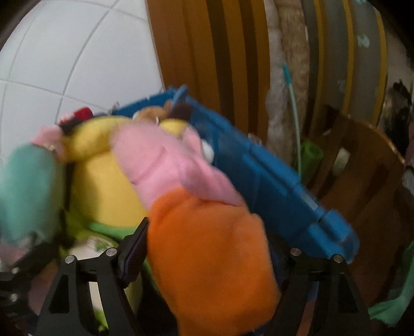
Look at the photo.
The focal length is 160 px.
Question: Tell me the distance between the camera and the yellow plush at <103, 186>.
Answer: 158 mm.

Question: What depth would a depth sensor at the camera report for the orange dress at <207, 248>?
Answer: 79 mm.

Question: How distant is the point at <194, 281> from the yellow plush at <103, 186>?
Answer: 146 mm.

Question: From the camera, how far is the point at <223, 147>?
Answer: 221 mm.

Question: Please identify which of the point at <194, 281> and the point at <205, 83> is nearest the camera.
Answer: The point at <194, 281>.

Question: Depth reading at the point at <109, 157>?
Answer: 168 mm.

